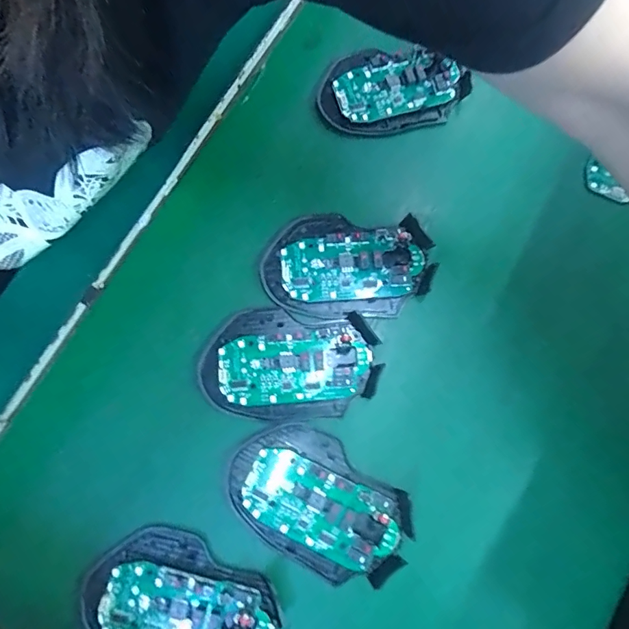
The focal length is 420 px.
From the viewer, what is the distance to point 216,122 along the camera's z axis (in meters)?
0.324

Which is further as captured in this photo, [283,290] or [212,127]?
[212,127]

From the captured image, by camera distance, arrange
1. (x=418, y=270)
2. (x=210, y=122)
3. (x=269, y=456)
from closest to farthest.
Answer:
(x=269, y=456), (x=418, y=270), (x=210, y=122)

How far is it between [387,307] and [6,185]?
0.806ft

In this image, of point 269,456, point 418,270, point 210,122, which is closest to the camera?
point 269,456

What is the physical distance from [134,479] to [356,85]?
12.76 inches

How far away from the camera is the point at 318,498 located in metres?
0.254

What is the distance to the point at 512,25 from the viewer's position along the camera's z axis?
146 millimetres

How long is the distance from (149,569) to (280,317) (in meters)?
0.172

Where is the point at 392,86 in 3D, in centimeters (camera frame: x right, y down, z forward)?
(6.0, -17.4, 31.7)

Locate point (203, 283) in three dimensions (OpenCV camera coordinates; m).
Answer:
(-0.085, -0.024, 0.316)

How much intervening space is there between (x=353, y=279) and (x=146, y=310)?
15.6 centimetres

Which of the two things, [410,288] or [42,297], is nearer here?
[410,288]

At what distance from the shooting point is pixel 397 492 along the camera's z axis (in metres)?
0.259

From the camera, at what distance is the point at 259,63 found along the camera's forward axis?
32.9 centimetres

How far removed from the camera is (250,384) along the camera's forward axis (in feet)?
0.886

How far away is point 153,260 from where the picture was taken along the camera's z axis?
0.312 m

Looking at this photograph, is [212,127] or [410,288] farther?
[212,127]

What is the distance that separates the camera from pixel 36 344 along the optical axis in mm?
314

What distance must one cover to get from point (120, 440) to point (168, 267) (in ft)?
0.416

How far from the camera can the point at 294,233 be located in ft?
0.961

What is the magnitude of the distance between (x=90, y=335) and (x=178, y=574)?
0.548ft

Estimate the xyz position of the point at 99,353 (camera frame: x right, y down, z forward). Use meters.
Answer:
(-0.153, 0.027, 0.295)
